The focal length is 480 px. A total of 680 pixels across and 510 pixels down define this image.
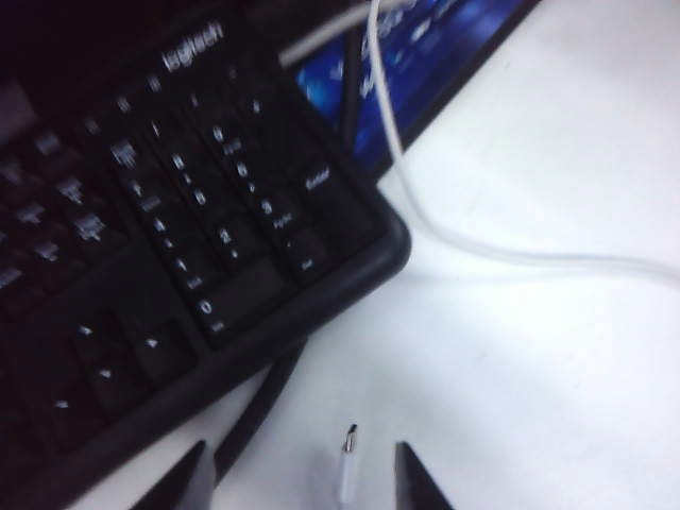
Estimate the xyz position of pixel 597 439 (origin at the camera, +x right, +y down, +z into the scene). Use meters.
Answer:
(0.087, 0.064, 0.170)

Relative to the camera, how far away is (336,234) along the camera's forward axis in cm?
18.1

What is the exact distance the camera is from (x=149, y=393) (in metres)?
0.18

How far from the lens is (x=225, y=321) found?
178mm

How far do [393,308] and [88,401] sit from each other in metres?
0.12

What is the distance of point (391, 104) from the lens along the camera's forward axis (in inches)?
8.45

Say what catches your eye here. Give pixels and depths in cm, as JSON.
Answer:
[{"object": "Logitech keyboard", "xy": [192, 244], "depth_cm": 18.6}]

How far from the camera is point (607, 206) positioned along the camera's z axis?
19.3 centimetres

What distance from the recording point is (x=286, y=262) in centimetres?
18.0

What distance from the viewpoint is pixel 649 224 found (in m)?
0.19

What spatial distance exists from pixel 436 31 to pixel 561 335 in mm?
145

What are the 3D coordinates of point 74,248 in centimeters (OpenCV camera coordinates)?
(-10.9, -0.3, 19.3)

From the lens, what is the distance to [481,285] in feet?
0.63

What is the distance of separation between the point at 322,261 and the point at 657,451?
0.439ft

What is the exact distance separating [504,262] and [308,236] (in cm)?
7.9
